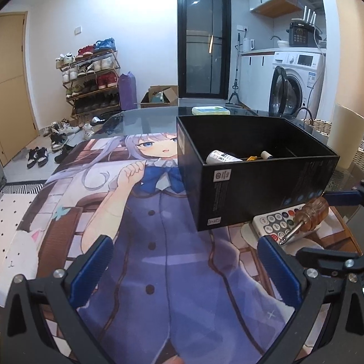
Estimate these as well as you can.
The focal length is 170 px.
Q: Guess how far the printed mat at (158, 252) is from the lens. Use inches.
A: Approximately 5.6 inches.
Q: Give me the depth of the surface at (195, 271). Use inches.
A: Estimated at 5.0 inches.
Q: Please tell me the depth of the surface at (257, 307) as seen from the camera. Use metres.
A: I'd estimate 0.097 metres.
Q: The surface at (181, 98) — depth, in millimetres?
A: The surface at (181, 98) sits about 2412 millimetres away.
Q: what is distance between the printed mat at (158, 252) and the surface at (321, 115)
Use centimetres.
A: My estimate is 115.2 centimetres.
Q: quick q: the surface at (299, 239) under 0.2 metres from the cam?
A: yes
